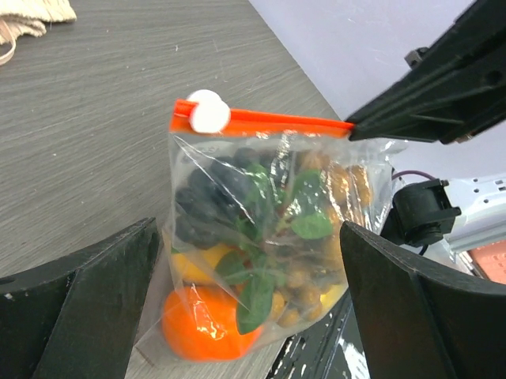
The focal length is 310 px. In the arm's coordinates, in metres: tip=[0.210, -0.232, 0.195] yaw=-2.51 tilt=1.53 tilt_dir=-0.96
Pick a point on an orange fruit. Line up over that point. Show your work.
Orange fruit: at (199, 327)
Spot straight below the gripper: (129, 309)
Offset right in the image ~ 0.033 m
Offset up in the image ~ -0.022 m
Image right, in the arm's axes = (cos(yaw), sin(yaw)) = (cos(-2.51), sin(-2.51)) = (-0.807, -0.590)
Image up, in the arm's axes = (-sin(yaw), cos(yaw)) = (0.590, -0.807)
Move = offset right * image right + offset up * image up = 0.033 * (-0.807, -0.590) + (-0.022) * (0.590, -0.807) = (-0.040, -0.002) m
Goal = tip + move = (0.210, -0.232) + (-0.040, -0.002) = (0.170, -0.234) m
Distance to move = sqrt((-0.040)**2 + (-0.002)**2) = 0.040 m
Lined up before the move (within 0.02 m)? 0.040 >= 0.02, so no
